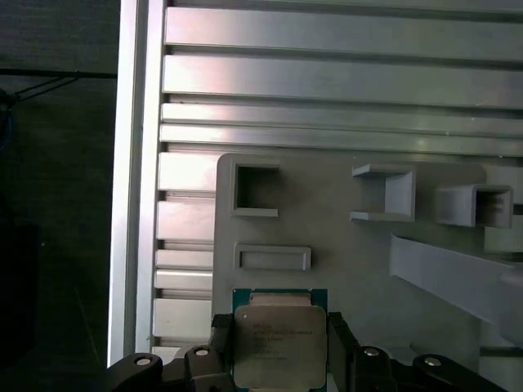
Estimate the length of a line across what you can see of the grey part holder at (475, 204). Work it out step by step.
Actual size: about 2.9 cm
Opposite edges: (474, 226), (475, 184)
Apparent size = sqrt((475 - 474)^2 + (226 - 184)^2) = 42 px
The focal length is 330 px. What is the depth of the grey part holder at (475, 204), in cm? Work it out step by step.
Distance = focal length * actual size / apparent size = 330 * 2.9 / 42 = 22.8 cm
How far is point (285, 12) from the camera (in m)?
0.27
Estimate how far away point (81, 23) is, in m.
1.12
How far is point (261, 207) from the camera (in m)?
0.26
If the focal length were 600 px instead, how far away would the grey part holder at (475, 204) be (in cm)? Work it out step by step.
Distance = focal length * actual size / apparent size = 600 * 2.9 / 42 = 41.4 cm
